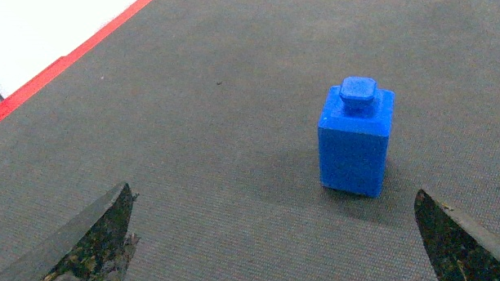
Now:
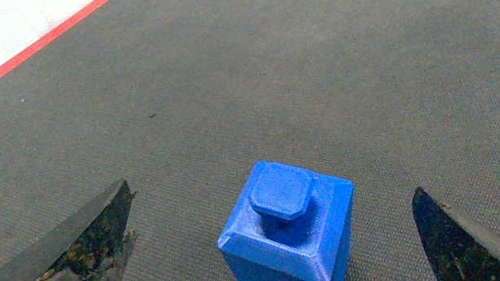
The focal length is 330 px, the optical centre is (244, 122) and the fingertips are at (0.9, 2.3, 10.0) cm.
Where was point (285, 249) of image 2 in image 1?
[360, 120]
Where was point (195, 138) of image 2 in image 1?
[259, 97]
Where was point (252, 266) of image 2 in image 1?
[339, 137]
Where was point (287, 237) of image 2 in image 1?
[360, 116]
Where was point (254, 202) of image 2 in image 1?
[343, 95]
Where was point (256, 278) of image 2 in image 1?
[338, 149]
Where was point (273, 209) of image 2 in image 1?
[355, 96]
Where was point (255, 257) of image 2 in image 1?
[343, 127]
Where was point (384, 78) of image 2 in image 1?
[397, 52]
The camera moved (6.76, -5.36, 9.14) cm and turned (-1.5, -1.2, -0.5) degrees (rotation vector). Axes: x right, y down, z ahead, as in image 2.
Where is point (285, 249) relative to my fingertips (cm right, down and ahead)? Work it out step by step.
In image 1: (360, 120)
Lens distortion: small
Corrected for the turn = (360, 120) rotated by (1.5, 1.2, 0.5) degrees = (368, 112)
Parallax in y = 112 - 249 = -137 px
Pixels from centre = 112 - 122 = -10 px
Depth = (focal length × move down - pixels from centre × move ahead) / parallax = (330 × (-5.36) - (-10) × 9.14) / (-137) = (-1768.8 - (-91.4)) / (-137) = -1677.4 / (-137) = 12.2 cm
Right of the camera = (x - centre x) × depth / focal length = (285 - 244) × 12.2 / 330 = 1.5 cm
Down from the camera = (y - centre y) × depth / focal length = (249 - 122) × 12.2 / 330 = 4.7 cm
Offset = (right, down, depth) - fingertips = (1.5, 4.7, 12.2) - (0.9, 2.3, 10.0) = (0.6, 2.4, 2.2) cm
Would closing now pinch that exact spot? no
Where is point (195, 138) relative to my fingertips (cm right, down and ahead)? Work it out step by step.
In image 1: (259, 97)
Lens distortion: small
Corrected for the turn = (259, 97) rotated by (1.5, 1.2, 0.5) degrees = (266, 88)
Parallax in x = 266 - 195 = 71 px
Pixels from centre = 266 - 244 = 22 px
Depth = (focal length × move right - pixels from centre × move ahead) / parallax = (330 × 6.76 - 22 × 9.14) / 71 = (2230.8 - 201.08) / 71 = 2029.72 / 71 = 28.6 cm
Right of the camera = (x - centre x) × depth / focal length = (195 - 244) × 28.6 / 330 = -4.2 cm
Down from the camera = (y - centre y) × depth / focal length = (138 - 122) × 28.6 / 330 = 1.4 cm
Offset = (right, down, depth) - fingertips = (-4.2, 1.4, 28.6) - (0.9, 2.3, 10.0) = (-5.1, -0.9, 18.6) cm
Would closing now pinch that exact spot? no
